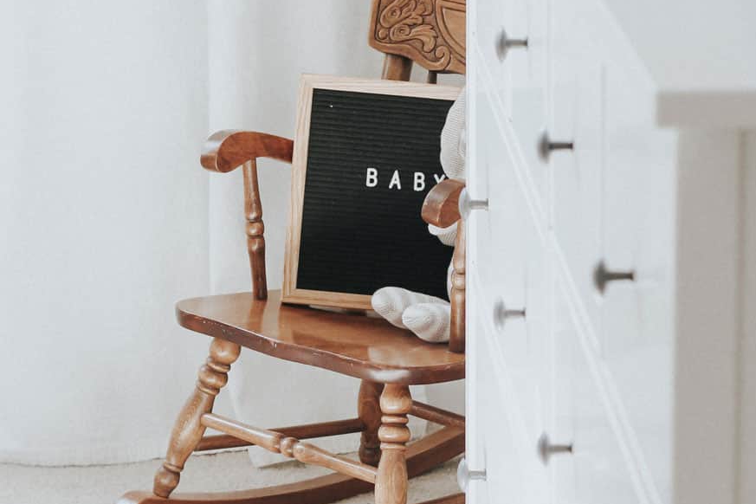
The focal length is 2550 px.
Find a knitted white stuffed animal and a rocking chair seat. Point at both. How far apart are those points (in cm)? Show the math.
Knitted white stuffed animal: pixel (413, 300), depth: about 259.0 cm
Rocking chair seat: pixel (323, 338), depth: about 254.8 cm
Gap across the image: about 9.6 cm
Depth gap = 259.0 - 254.8 = 4.2 cm
Total distance = sqrt(gap across the image^2 + depth gap^2) = sqrt(9.6^2 + 4.2^2) = 10.5 cm
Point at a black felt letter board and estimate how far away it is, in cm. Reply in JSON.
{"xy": [371, 193], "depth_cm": 266.0}
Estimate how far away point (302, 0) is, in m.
2.78
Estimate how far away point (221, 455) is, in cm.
291.2
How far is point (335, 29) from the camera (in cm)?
279.1
